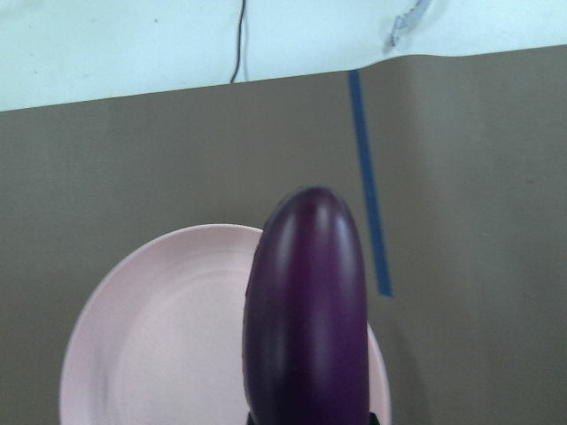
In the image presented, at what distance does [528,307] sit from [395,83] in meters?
0.203

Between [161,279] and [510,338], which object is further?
[161,279]

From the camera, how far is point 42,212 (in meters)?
0.366

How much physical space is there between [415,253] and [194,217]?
0.179 meters

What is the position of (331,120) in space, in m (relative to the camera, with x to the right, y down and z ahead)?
(0.041, -0.080, 0.350)

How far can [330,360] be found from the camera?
0.107 metres

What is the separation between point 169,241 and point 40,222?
138mm

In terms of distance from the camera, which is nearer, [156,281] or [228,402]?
[228,402]

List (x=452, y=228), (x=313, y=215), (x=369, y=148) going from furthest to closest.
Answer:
(x=369, y=148)
(x=452, y=228)
(x=313, y=215)

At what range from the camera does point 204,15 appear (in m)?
0.563

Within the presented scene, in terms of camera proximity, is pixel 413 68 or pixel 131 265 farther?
pixel 413 68

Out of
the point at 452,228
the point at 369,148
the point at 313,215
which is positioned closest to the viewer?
the point at 313,215

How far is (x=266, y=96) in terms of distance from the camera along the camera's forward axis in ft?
1.197

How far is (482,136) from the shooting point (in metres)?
0.328

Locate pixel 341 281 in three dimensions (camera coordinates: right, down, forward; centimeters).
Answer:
(1.6, 1.9, 11.6)

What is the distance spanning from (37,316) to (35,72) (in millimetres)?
406

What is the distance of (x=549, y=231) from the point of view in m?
0.302

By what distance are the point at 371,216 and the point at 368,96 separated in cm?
10.6

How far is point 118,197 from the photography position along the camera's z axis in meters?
0.359

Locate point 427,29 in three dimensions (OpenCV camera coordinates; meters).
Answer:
(0.167, -0.216, 0.480)

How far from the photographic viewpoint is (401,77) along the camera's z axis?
352mm

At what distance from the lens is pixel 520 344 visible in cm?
28.4

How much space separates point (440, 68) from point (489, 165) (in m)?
0.094
